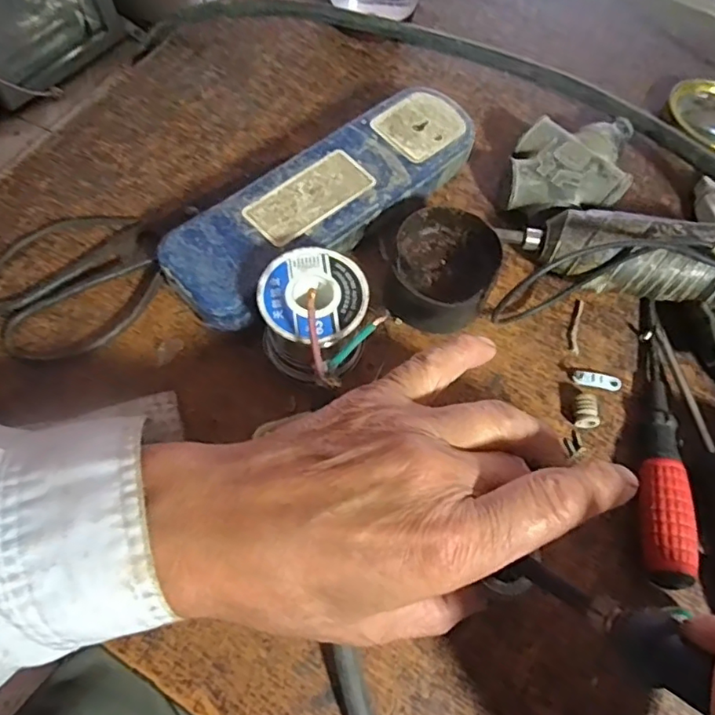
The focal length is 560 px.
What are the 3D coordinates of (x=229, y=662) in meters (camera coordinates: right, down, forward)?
(-0.056, 0.133, 0.240)

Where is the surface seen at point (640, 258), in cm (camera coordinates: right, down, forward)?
(15.0, -5.2, 29.6)

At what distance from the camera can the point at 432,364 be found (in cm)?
23.1

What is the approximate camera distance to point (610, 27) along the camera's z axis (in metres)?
0.439

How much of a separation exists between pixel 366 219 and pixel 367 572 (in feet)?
0.645

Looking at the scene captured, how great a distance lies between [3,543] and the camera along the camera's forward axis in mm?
181

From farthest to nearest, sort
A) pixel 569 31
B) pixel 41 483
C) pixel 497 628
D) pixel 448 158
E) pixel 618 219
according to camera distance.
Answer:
pixel 569 31, pixel 448 158, pixel 618 219, pixel 497 628, pixel 41 483

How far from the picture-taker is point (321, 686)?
239 mm

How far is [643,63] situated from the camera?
423 mm

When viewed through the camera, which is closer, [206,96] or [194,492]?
[194,492]

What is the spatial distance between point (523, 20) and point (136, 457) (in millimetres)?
435

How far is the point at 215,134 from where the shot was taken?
1.197 ft

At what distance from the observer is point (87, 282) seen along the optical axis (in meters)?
0.311

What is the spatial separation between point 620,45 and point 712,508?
1.162 feet

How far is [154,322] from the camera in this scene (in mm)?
306

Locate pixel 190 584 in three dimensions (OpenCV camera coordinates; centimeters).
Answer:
(-5.5, 7.4, 18.1)

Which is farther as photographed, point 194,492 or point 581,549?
point 581,549

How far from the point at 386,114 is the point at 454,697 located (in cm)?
31.1

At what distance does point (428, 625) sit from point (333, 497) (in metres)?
0.077

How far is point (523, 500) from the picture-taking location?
0.185 metres

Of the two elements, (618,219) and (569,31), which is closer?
(618,219)

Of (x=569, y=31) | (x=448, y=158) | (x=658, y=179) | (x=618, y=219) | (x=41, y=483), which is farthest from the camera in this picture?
(x=569, y=31)

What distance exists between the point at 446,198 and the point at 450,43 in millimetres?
123
